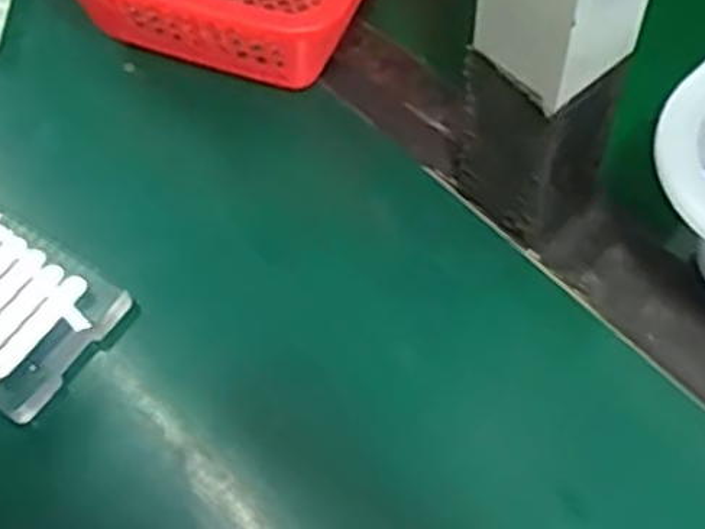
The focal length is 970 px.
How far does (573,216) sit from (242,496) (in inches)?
6.93

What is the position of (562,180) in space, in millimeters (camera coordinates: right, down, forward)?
(81, -33, 376)

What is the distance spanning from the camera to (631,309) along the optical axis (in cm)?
39.2

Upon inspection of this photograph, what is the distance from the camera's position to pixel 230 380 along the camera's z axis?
39.2 cm

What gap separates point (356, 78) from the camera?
1.511ft

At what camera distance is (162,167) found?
45.1 centimetres

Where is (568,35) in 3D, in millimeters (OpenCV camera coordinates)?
(66, -70, 298)

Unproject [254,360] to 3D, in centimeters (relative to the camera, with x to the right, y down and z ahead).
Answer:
(-4.0, 3.8, 39.6)

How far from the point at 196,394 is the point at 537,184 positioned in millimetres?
158

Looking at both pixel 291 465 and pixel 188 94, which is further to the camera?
pixel 188 94

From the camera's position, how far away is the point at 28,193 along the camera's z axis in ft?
1.48

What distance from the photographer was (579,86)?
327 millimetres

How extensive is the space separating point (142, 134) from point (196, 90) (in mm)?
33

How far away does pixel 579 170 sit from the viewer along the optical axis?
1.253 ft

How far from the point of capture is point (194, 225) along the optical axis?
432 mm

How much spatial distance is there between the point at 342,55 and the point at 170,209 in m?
0.11

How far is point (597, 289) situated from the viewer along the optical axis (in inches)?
15.65

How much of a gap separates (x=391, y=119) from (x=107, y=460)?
19.4 centimetres

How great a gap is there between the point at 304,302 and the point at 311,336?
1.6cm
